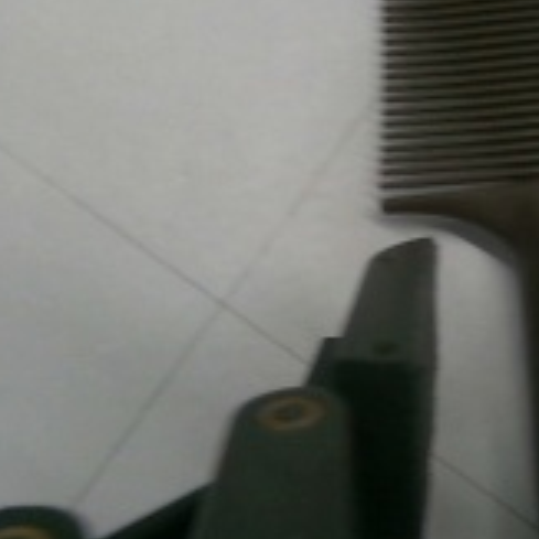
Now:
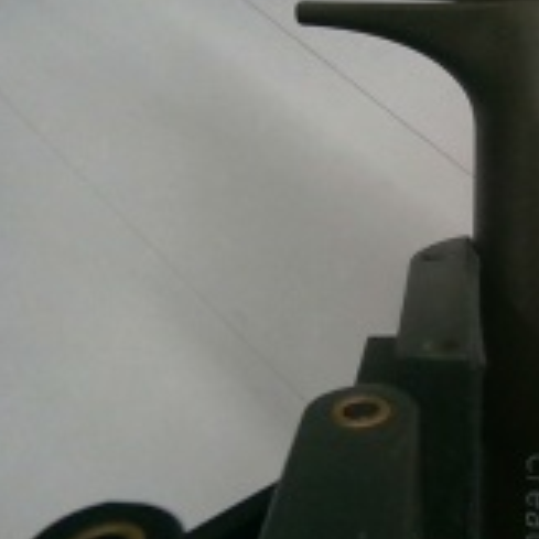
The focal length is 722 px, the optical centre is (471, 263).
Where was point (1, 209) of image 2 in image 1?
out of view
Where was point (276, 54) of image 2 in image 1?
out of view
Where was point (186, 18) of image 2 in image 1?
out of view
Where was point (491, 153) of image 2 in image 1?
on the gripper
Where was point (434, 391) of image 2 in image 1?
on the gripper
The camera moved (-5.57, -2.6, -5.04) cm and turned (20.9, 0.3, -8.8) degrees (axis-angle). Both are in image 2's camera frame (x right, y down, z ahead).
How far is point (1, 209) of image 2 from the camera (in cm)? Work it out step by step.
Same point in image 1: out of view, so can't triangulate
Depth by eye ≈ 23.0 cm
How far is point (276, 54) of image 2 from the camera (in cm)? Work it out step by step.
Same point in image 1: out of view, so can't triangulate
Depth by eye ≈ 27.0 cm
